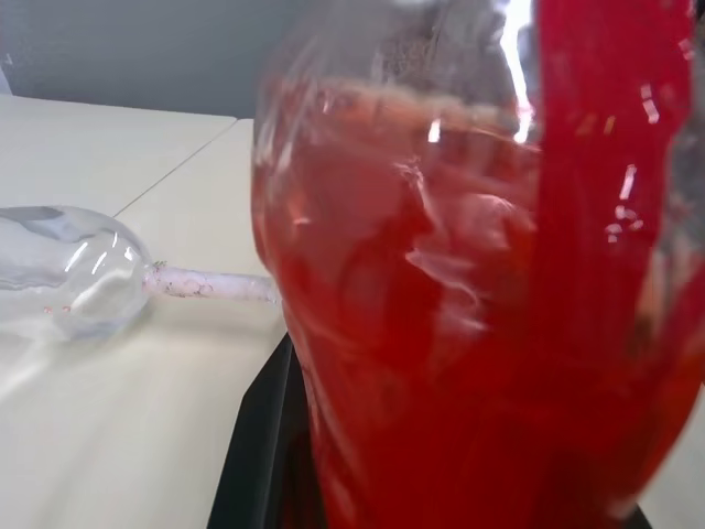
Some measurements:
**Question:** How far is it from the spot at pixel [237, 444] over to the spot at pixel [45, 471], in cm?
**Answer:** About 15.8 cm

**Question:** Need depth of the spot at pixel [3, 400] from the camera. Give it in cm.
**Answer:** About 19.3 cm

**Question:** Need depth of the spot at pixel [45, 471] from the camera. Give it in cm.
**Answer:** About 16.8 cm

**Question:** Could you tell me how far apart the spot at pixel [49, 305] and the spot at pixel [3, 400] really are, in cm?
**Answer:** About 4.8 cm

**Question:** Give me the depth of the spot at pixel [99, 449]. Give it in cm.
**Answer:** About 17.6 cm

